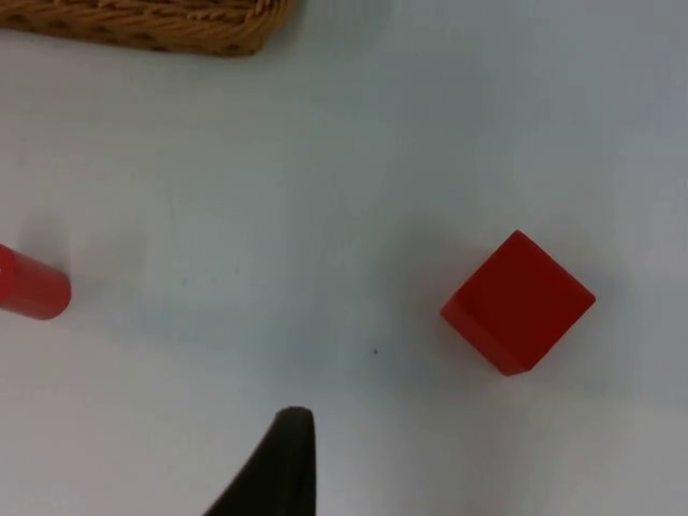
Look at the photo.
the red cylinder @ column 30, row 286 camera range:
325 mm.
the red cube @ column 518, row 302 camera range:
310 mm.
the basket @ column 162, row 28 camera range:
352 mm.
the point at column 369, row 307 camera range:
362 mm.
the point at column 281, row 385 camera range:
354 mm.
